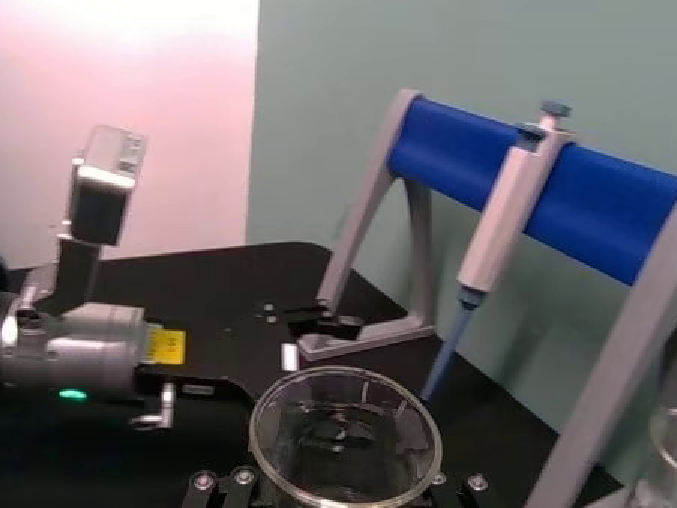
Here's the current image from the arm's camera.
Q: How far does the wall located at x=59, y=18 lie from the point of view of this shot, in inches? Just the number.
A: 33.6
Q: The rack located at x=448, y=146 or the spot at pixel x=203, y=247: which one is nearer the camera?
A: rack located at x=448, y=146
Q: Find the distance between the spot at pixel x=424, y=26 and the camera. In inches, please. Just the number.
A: 25.8
